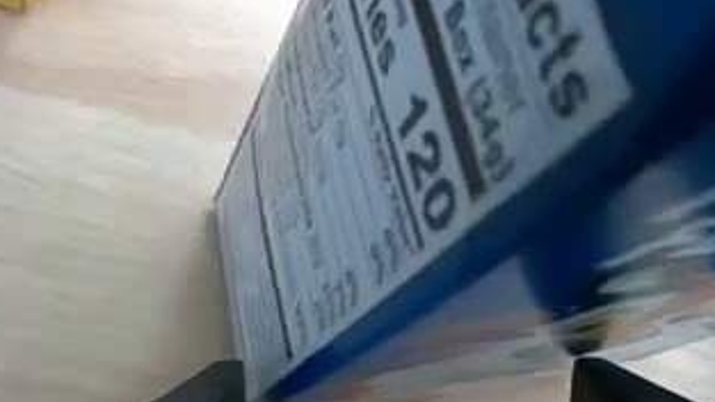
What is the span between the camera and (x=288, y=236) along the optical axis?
9.4cm

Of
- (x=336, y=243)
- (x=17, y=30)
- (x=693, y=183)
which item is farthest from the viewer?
(x=17, y=30)

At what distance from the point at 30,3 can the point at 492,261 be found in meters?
0.116

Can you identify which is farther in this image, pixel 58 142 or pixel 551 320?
pixel 58 142

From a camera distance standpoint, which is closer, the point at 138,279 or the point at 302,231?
the point at 302,231

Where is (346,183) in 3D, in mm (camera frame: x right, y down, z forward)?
(-1, -2, 77)

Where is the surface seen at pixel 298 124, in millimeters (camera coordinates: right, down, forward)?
(-7, -9, 90)

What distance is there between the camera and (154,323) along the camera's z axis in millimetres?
125

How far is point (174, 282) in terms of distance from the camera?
129 mm

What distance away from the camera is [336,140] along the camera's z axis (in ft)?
0.263

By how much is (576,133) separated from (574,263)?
0.019m

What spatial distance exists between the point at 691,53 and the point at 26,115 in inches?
4.71

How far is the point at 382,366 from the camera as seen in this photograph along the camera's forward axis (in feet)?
0.296

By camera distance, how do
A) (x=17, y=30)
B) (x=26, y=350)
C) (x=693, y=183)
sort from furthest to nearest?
(x=17, y=30), (x=26, y=350), (x=693, y=183)

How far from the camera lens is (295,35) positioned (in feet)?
0.302

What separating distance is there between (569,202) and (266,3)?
123mm

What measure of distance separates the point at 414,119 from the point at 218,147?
0.084 meters

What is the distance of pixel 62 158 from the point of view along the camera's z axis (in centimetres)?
13.1

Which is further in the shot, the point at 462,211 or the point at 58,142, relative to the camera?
the point at 58,142

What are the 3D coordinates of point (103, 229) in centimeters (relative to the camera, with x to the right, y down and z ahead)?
(-4.4, 0.5, 12.8)

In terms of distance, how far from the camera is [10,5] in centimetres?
13.7

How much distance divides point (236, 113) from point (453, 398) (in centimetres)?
6.9

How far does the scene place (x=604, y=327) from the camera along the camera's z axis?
0.099 metres
